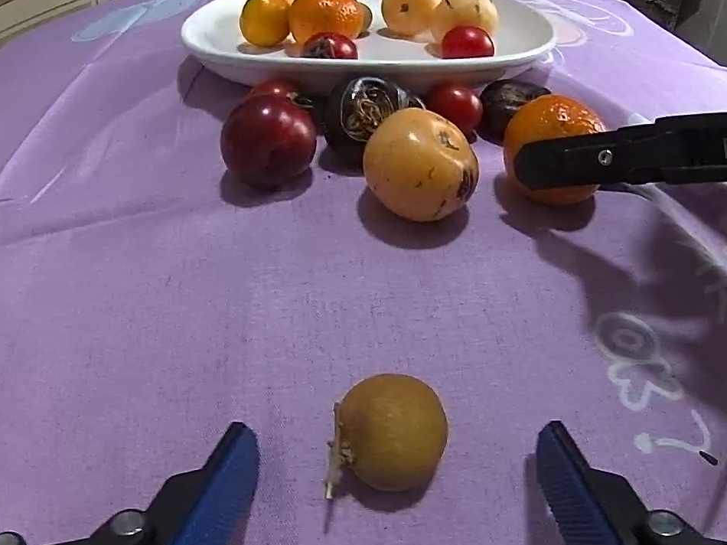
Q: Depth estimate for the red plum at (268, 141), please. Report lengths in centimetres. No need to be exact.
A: 17
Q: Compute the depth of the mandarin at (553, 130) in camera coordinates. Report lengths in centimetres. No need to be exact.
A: 17
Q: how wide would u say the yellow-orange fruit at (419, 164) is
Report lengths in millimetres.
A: 41
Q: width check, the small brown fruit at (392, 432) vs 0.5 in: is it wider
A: yes
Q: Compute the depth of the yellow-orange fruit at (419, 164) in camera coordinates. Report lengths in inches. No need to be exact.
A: 6
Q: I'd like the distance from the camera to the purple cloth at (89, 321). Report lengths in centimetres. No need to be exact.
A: 14
